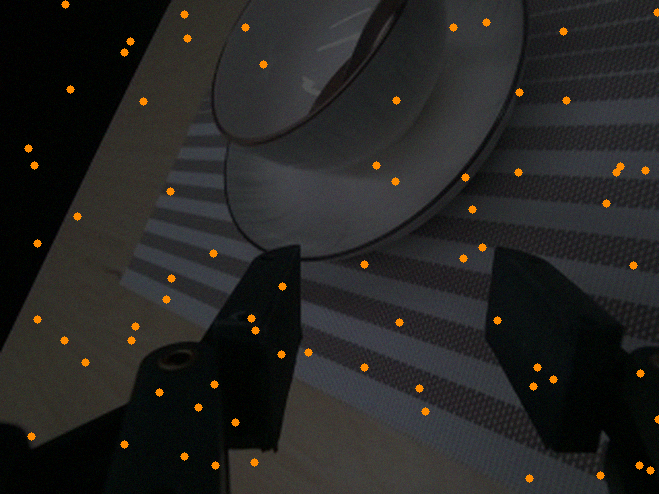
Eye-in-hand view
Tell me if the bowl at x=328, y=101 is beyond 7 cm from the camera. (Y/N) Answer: Y
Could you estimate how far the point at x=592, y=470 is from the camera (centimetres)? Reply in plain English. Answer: I'd estimate 13.4 cm.
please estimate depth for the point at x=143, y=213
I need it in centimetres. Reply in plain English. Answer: Somewhere near 39.9 cm.
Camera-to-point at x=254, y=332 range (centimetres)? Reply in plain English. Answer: The camera is 7.2 cm from the point at x=254, y=332.
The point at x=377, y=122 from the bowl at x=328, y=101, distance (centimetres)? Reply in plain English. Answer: About 2.5 cm, straight-line.
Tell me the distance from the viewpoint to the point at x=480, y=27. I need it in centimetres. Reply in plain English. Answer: Roughly 20.9 cm.
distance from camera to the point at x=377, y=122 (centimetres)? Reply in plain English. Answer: Depth: 17.4 cm.
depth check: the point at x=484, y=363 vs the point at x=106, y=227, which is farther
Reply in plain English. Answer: The point at x=106, y=227 is more distant.
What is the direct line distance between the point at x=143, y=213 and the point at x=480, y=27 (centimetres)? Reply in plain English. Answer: Close to 31.1 cm.
